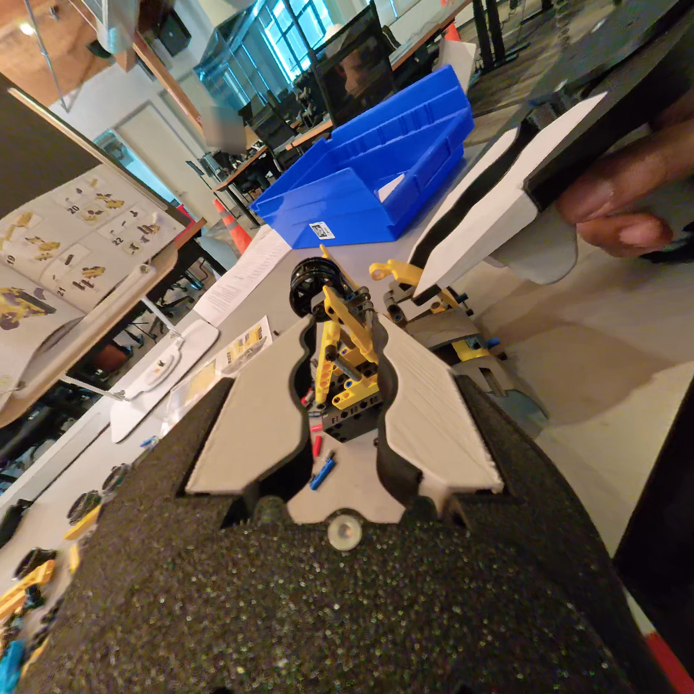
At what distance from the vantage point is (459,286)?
25.9 centimetres

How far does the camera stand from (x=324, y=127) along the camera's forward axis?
1.925 m

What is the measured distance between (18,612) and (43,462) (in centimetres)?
36.5

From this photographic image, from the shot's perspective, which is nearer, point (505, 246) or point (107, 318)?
point (505, 246)

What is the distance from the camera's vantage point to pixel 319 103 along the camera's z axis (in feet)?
6.816

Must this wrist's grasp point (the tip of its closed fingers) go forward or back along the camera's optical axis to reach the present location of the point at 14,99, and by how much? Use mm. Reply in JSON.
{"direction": "forward", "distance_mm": 220}

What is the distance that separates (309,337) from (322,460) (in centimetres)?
13.4

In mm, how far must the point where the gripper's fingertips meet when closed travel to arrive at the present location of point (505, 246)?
84

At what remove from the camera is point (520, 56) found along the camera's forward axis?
2.822 metres

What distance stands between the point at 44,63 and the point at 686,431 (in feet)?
24.392

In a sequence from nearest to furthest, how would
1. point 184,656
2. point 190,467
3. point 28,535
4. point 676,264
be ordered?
point 184,656
point 190,467
point 676,264
point 28,535

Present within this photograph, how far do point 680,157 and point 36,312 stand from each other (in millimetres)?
529

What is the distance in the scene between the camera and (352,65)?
5.282ft

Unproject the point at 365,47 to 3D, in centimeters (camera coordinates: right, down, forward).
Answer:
(10.4, -163.6, 159.1)

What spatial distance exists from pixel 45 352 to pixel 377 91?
216.2 centimetres

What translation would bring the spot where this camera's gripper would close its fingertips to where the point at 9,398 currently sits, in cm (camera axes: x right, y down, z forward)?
(-37.8, 7.3, 17.3)

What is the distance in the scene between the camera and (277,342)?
4.39 inches

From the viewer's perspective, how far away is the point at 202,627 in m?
0.041

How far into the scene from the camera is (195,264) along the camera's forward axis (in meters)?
4.134

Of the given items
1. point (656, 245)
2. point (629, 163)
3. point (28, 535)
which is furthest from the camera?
point (28, 535)

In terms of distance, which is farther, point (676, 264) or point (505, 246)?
point (676, 264)

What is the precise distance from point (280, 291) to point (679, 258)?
42.2 centimetres

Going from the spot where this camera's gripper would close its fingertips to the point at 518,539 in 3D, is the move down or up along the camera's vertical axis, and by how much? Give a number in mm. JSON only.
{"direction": "down", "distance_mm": 51}

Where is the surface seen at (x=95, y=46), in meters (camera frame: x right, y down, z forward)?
(-4.077, -4.874, 4.716)

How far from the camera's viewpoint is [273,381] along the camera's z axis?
92 millimetres

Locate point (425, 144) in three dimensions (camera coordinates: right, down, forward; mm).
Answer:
(119, -305, 439)
